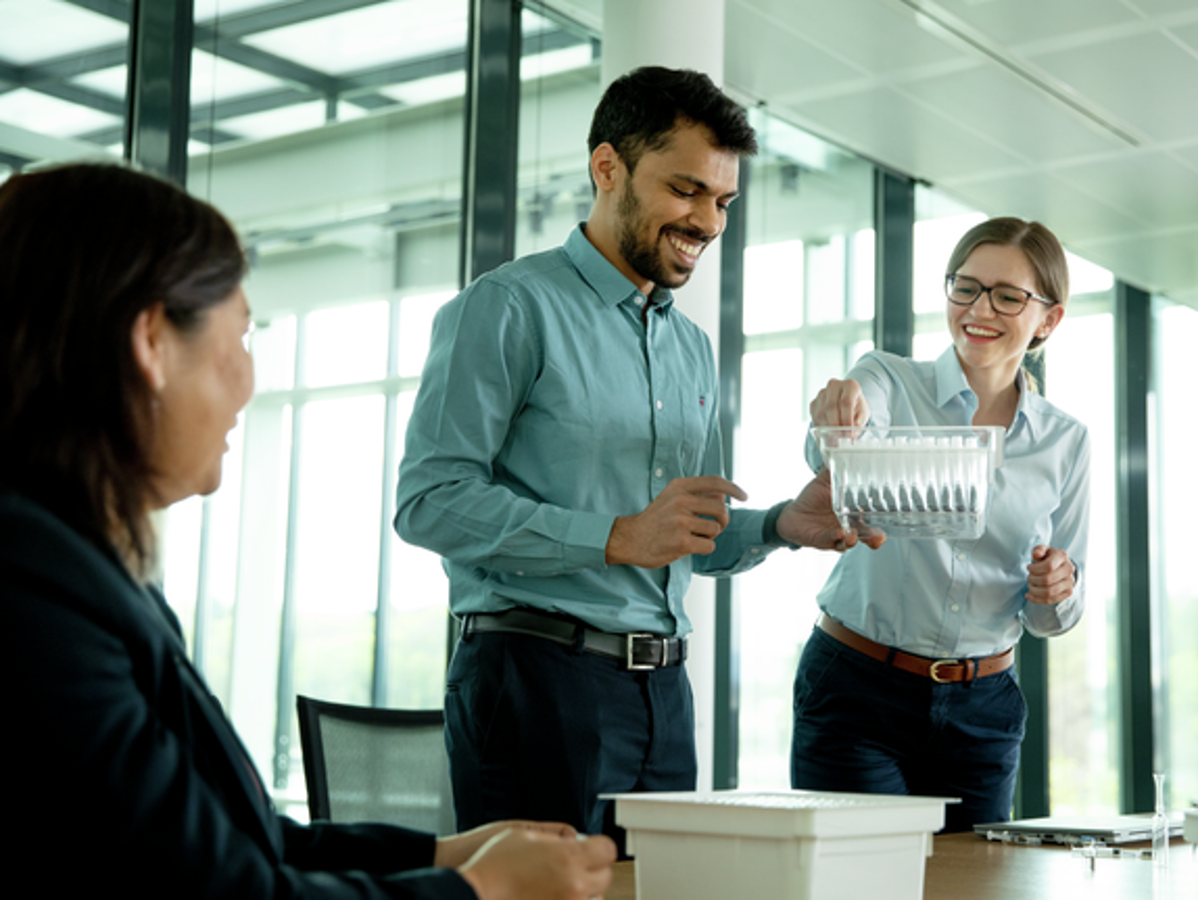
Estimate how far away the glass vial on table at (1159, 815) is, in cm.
153.8
